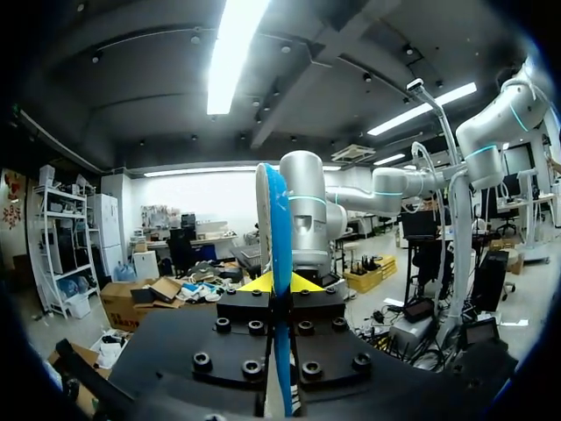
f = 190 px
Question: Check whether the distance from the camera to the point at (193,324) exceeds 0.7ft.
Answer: Yes.

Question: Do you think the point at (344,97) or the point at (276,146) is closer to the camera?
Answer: point at (344,97)

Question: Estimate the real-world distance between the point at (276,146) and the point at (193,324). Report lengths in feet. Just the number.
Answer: 16.6

